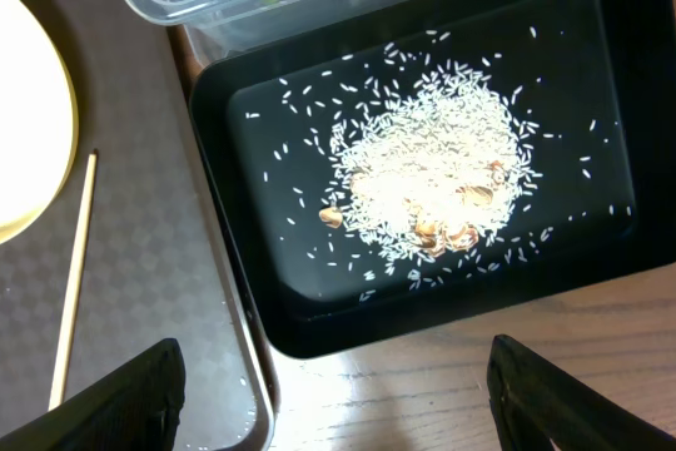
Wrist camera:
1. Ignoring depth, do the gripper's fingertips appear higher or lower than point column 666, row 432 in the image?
Higher.
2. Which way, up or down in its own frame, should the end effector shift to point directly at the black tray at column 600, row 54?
Up.
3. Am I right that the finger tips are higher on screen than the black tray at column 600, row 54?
No.
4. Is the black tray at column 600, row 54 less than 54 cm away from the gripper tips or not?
Yes.
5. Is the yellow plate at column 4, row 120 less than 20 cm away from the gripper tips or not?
No.
